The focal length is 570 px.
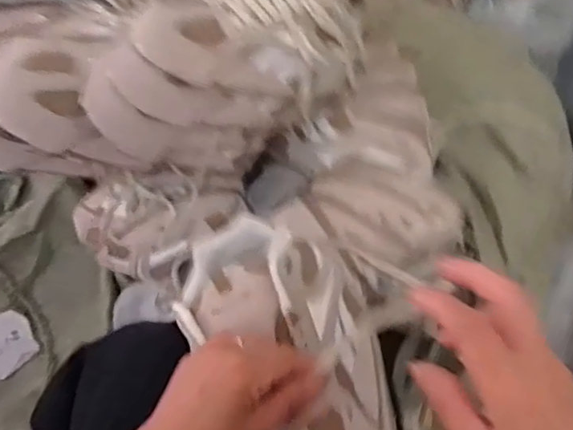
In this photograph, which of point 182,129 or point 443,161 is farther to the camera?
point 443,161

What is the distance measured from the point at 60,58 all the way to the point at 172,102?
0.109 metres

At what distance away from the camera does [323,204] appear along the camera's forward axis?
57.3 centimetres

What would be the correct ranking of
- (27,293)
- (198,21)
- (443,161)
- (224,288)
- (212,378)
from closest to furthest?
(212,378) → (224,288) → (198,21) → (443,161) → (27,293)

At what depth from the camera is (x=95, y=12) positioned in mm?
631

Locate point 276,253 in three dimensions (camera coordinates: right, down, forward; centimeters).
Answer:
(-0.6, 3.0, 43.7)

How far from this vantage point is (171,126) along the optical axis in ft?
1.902

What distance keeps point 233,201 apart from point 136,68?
0.619 feet

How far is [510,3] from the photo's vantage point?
916 millimetres

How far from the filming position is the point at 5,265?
0.887 m

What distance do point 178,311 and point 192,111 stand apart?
0.210m

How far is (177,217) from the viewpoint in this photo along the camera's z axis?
0.628 meters

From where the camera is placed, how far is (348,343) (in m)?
0.438

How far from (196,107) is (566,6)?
0.624m

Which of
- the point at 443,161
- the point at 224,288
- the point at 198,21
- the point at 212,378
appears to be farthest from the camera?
the point at 443,161

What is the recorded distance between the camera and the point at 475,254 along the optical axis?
2.095 feet

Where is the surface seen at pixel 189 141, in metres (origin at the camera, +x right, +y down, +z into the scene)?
(-0.092, -0.072, 0.595)

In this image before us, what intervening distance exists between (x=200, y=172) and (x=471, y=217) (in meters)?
0.313

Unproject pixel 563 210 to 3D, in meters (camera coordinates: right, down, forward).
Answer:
(0.365, -0.007, 0.699)

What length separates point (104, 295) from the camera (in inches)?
33.57

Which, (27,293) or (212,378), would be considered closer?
(212,378)

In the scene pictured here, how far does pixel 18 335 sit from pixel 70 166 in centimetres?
39.6

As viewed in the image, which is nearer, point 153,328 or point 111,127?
point 153,328
